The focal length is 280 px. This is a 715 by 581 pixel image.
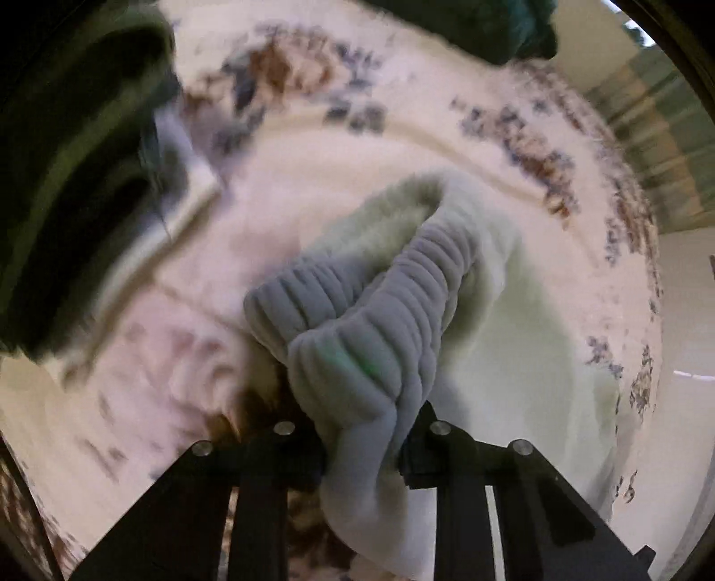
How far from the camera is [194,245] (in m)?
0.142

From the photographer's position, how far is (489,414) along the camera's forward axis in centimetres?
19.4

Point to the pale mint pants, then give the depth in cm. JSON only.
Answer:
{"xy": [513, 357], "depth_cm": 21.2}

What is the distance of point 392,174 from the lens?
19.7cm

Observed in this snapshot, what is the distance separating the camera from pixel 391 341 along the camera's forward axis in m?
0.084

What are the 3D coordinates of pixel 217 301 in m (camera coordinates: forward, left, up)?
(0.146, 0.083, 0.002)

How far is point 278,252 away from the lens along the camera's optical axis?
0.162 metres

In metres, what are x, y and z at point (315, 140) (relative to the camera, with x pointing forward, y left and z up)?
(0.183, 0.033, 0.127)

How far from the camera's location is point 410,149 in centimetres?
20.8

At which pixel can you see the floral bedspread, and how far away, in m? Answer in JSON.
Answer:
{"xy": [335, 178], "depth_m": 0.182}

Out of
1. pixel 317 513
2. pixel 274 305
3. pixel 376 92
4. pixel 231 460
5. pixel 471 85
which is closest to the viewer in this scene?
pixel 231 460

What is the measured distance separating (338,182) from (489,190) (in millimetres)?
154

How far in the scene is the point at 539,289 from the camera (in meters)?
0.232

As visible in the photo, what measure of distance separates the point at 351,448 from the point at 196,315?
4.70 inches

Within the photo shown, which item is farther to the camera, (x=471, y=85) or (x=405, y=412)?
(x=471, y=85)

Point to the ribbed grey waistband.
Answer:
(357, 322)

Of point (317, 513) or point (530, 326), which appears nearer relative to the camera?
point (317, 513)

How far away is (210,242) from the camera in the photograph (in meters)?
0.148

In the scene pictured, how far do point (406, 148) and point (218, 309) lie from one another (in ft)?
0.641

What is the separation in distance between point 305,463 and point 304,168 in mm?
180
